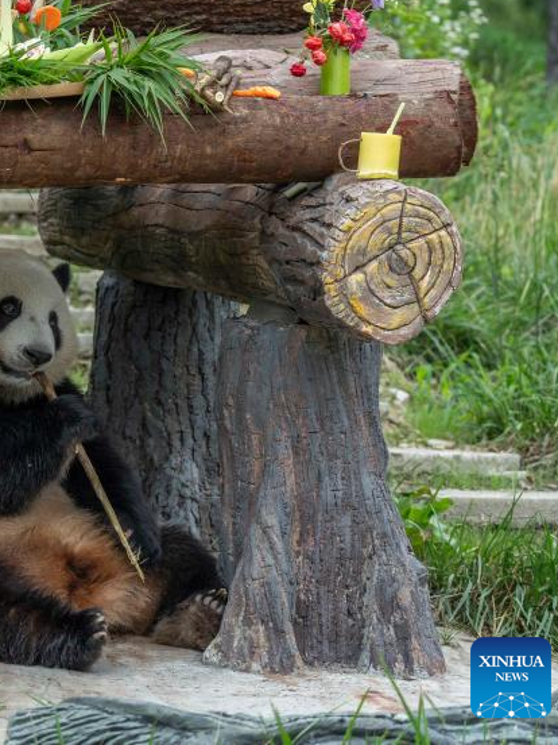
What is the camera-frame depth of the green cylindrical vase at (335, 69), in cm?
807.0
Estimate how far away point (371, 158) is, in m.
7.551
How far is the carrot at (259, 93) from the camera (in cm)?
787.9
